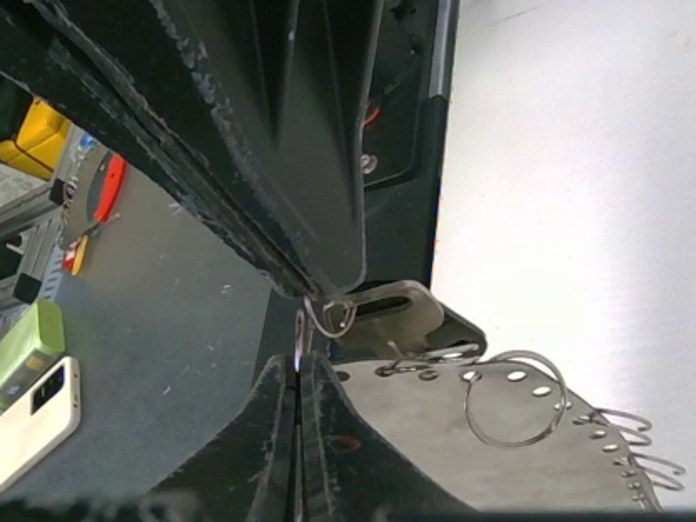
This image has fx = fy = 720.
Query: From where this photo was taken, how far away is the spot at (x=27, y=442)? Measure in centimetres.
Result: 62.8
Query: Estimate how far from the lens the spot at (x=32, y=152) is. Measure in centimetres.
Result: 249.2
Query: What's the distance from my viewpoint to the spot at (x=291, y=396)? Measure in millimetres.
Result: 117
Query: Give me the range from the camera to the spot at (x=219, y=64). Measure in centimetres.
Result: 9.7
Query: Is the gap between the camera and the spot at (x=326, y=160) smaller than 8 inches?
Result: Yes
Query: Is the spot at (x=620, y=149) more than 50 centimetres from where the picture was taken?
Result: No
